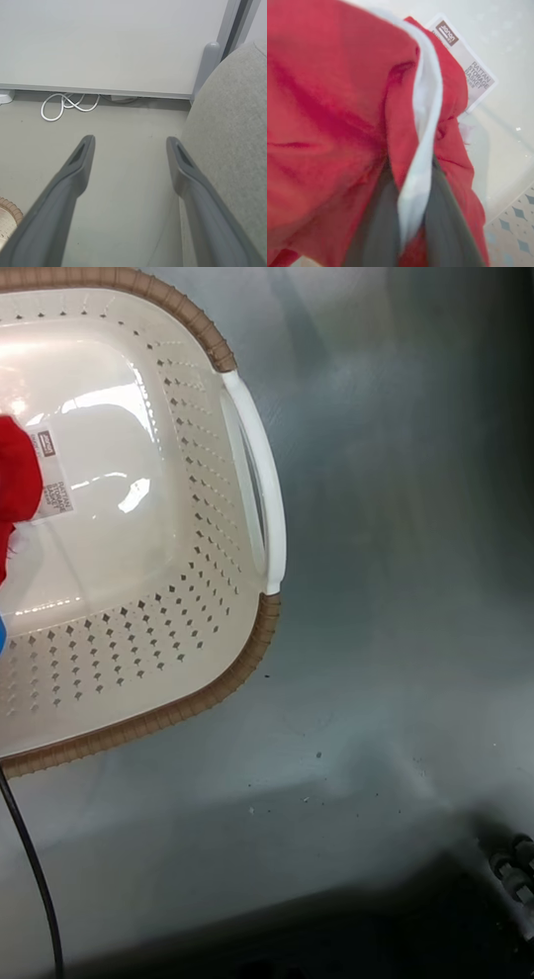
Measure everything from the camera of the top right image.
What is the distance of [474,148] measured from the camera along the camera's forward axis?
0.445 feet

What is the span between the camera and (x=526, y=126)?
0.430ft

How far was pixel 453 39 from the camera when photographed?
0.409 feet

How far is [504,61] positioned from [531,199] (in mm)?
99

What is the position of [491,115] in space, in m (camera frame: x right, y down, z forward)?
(0.069, -0.014, 0.132)

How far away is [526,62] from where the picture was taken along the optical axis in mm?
125

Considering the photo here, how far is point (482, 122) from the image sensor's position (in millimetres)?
132

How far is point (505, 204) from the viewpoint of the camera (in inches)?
4.84

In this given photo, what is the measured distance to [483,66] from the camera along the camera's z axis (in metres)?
0.13

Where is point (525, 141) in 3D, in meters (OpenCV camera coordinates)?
(0.096, 0.007, 0.131)

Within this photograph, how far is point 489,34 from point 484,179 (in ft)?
0.36

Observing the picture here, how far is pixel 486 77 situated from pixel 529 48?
38 mm

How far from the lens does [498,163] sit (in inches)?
5.31

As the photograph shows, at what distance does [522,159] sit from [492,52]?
0.08m

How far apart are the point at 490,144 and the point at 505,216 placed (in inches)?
2.03

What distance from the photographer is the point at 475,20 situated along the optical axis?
0.12 meters

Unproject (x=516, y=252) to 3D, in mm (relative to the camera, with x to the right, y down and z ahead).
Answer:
(68, 70, 100)

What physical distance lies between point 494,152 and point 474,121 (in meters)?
0.03
